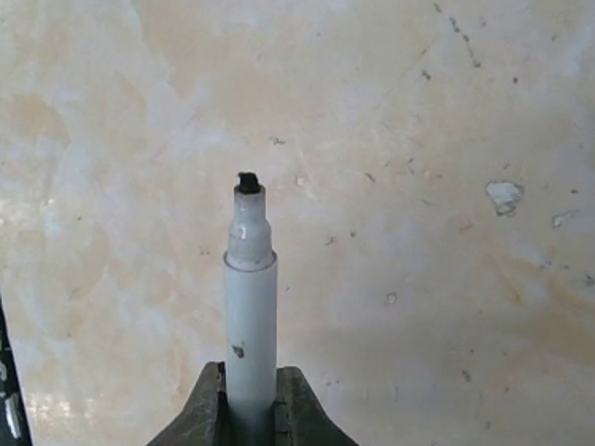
(1) Which is the far one, the point at (571, 426) or the point at (163, 140)? Tell me briefly.
Solution: Looks like the point at (163, 140).
(2) What distance is the point at (406, 228) from the camera at? Measure in centimeters. Tell me briefly.
Solution: Maybe 16.7 cm.
(3) the depth at the point at (449, 376)? Measure in centimeters. Tell me briefly.
Solution: Depth: 16.6 cm.
(4) Estimate how far from the lens the point at (217, 290) is. Measure in centimeters. Tell me briefly.
Solution: I'd estimate 18.5 cm.
